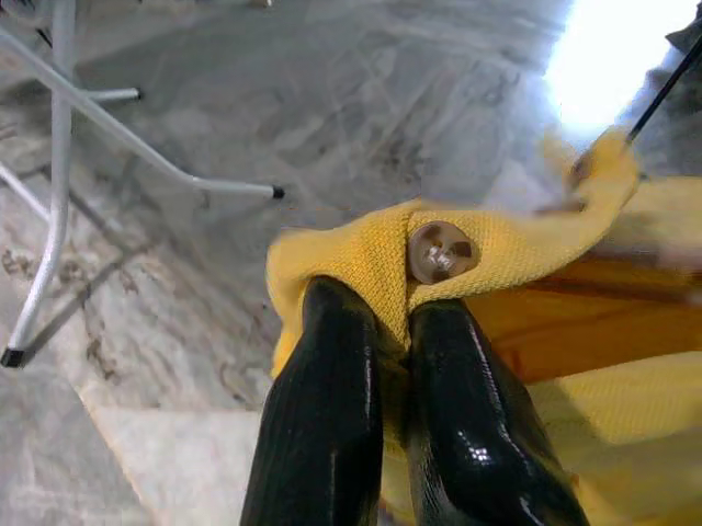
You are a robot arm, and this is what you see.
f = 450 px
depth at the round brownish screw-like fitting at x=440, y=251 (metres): 0.082
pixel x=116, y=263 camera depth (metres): 0.892
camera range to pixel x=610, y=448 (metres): 0.093
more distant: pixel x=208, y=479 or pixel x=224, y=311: pixel x=224, y=311
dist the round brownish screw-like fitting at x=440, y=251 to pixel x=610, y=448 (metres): 0.057
